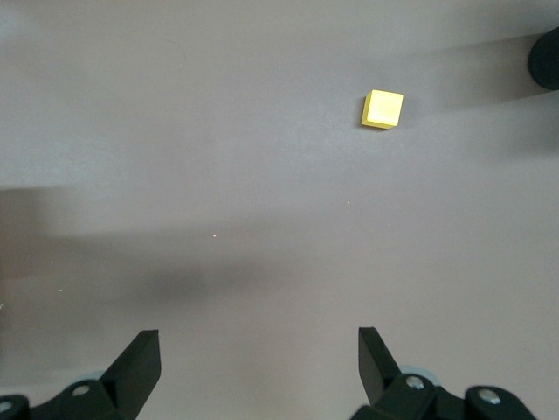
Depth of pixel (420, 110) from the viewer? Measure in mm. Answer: 567 mm
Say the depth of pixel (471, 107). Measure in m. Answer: 0.563 m
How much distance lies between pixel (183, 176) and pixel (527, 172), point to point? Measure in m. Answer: 0.595 m
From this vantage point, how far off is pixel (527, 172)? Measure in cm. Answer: 57.3 cm
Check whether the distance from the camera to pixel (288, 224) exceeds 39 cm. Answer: yes
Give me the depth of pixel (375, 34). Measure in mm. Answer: 554 mm
